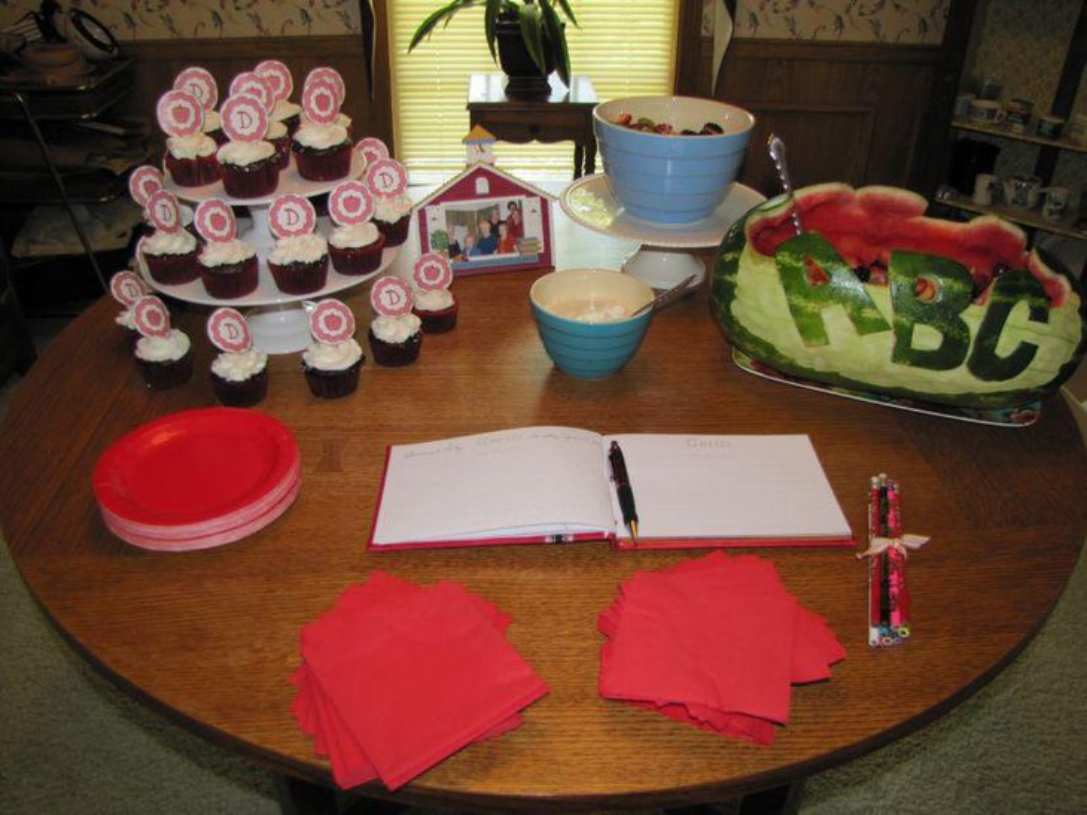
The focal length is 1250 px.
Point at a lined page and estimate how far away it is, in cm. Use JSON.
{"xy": [730, 487], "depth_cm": 112.3}
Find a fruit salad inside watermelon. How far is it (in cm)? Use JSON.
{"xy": [898, 300], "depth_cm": 116.2}
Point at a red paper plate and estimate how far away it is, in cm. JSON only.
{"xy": [194, 467], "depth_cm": 112.2}
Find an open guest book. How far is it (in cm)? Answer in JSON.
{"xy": [588, 499], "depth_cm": 108.8}
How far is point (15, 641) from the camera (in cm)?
173.9
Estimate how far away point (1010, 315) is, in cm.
114.3
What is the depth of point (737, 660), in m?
0.945
